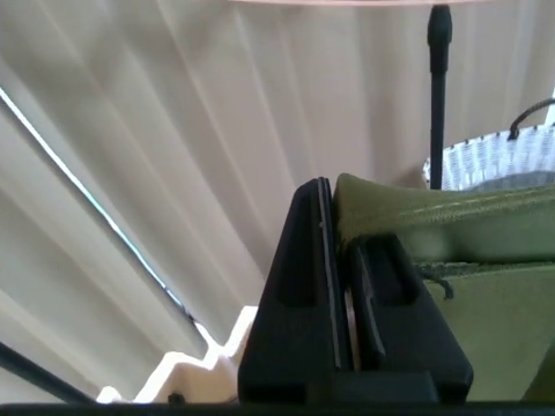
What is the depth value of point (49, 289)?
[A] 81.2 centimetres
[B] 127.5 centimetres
[A] 81.2 centimetres
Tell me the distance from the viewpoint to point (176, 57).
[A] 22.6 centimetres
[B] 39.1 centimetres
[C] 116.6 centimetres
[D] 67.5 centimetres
[D] 67.5 centimetres
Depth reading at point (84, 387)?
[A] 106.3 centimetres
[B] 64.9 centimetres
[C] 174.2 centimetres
[A] 106.3 centimetres
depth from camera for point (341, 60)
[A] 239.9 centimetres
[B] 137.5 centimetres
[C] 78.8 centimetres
[C] 78.8 centimetres
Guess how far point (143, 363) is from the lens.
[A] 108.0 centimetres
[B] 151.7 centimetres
[A] 108.0 centimetres
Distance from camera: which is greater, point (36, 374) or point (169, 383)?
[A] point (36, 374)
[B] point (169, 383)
[B] point (169, 383)
